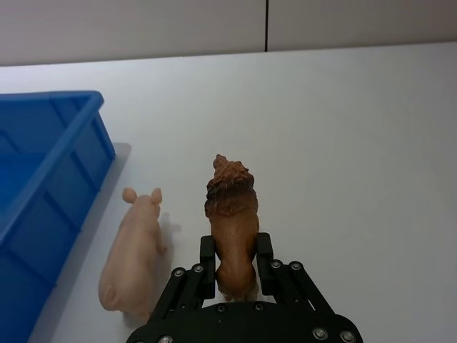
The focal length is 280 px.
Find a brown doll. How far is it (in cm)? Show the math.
Position in the image: (230, 207)
Endpoints: (211, 228), (259, 226)
Apparent size = √((259 − 211)² + (228 − 226)²) = 48 px
Real size ≈ 2.8 cm
Depth = focal length × real size ÷ apparent size = 280 × 2.8 ÷ 48 = 16.3 cm
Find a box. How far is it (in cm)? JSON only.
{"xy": [50, 107], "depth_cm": 28.2}
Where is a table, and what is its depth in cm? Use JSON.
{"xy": [343, 143], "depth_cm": 31.3}
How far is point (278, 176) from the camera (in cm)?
28.4
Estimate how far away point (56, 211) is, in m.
0.217
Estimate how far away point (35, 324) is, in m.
0.194
